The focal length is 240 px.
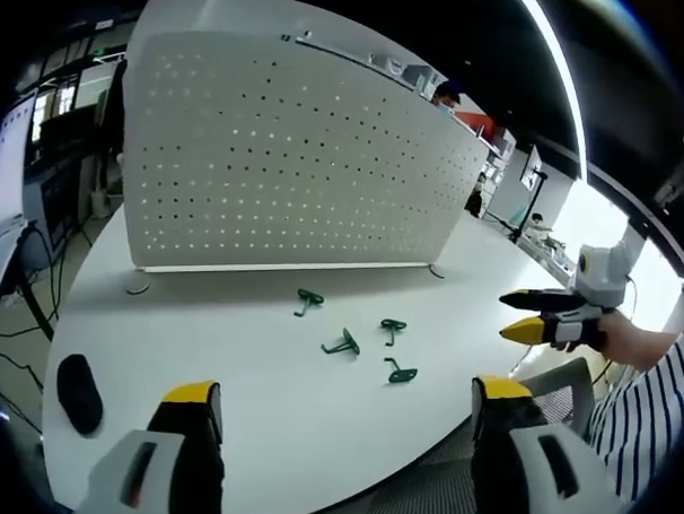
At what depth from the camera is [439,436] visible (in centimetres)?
22.5

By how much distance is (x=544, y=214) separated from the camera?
12.266ft

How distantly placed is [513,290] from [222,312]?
0.914 metres

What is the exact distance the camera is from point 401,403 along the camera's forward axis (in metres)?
0.263

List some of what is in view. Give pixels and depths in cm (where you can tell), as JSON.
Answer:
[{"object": "white table", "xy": [265, 372], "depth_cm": 25.3}, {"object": "ceiling light strip", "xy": [566, 76]}]

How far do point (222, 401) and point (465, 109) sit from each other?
4.764 m

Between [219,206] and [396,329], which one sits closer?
[219,206]

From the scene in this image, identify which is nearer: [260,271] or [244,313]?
[244,313]

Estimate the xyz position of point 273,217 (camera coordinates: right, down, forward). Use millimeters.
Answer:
(-109, -64, 368)

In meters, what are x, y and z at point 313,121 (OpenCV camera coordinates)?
(-0.042, -0.195, 0.302)

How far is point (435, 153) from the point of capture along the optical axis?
42.3 centimetres

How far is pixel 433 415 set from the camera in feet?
0.836

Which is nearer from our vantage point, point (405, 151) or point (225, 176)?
point (225, 176)

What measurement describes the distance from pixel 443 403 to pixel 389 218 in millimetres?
357

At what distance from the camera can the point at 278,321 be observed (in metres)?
0.328

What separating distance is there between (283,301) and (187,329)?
158 millimetres

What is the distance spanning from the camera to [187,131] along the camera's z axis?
23.2 centimetres

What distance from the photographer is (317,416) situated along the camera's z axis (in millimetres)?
224
